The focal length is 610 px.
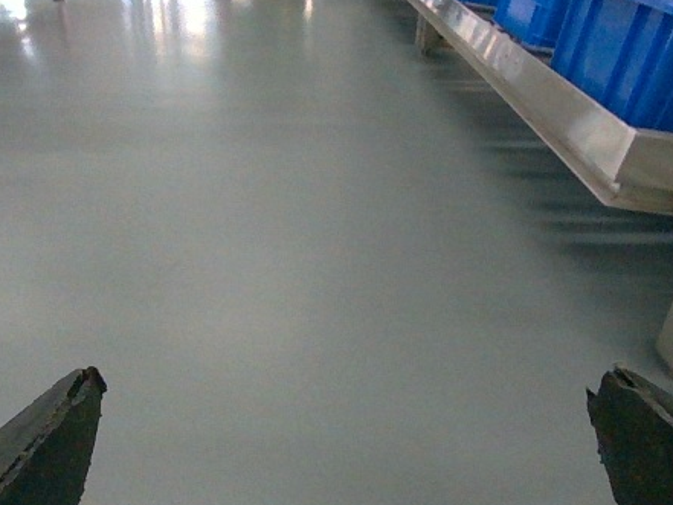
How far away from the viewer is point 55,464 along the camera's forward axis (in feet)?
0.277

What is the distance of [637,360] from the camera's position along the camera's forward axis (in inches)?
39.10

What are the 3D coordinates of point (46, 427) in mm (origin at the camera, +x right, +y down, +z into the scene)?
(-40, 25, 82)

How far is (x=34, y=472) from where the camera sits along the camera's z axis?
0.079 metres

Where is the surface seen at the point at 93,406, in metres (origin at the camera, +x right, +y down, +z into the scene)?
(-0.040, 0.026, 0.099)

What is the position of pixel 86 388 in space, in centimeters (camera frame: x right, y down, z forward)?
(-4.0, 2.2, 9.5)

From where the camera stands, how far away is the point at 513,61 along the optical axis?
1.195 meters

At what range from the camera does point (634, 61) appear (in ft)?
2.829

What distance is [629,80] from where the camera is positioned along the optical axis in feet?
2.850

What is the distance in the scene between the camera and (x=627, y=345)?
1.027m

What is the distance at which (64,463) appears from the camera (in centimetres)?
8.7

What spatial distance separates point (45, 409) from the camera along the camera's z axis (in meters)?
0.085
